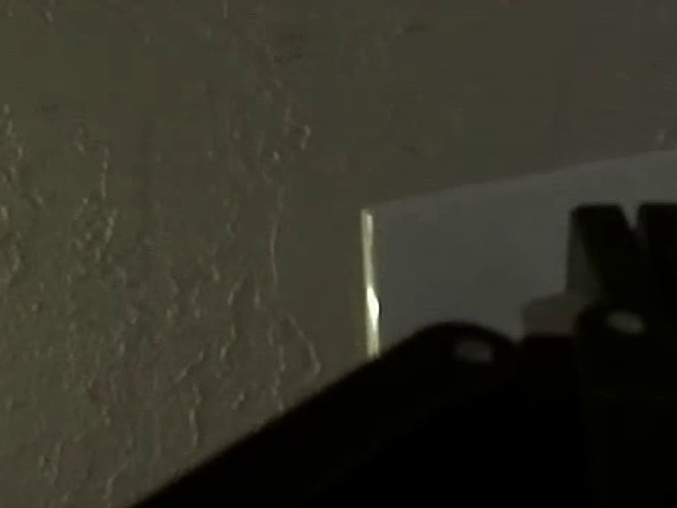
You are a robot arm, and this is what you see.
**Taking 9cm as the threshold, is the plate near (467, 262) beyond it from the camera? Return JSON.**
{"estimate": true}

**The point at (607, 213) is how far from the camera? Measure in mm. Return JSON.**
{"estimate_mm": 160}

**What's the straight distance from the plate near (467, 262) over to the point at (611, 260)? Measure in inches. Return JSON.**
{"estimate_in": 2.9}

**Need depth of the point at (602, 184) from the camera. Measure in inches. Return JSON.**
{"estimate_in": 8.3}

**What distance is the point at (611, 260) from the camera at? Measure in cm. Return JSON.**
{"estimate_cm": 14.5}

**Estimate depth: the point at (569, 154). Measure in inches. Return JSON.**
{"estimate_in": 8.5}

